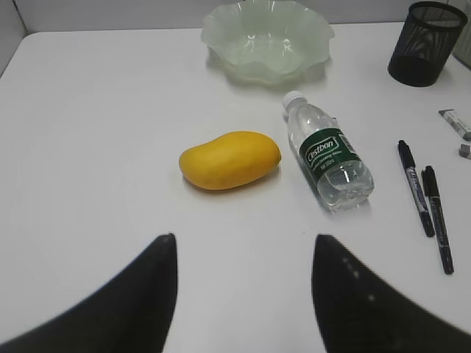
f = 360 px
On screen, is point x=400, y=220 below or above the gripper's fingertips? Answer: Point x=400, y=220 appears above the gripper's fingertips in the picture.
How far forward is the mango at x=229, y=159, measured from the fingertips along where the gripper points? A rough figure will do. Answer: About 11 inches, forward only.
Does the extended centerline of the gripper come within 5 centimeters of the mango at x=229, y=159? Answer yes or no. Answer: No.
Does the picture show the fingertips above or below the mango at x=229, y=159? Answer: The fingertips appear below the mango at x=229, y=159 in the picture.
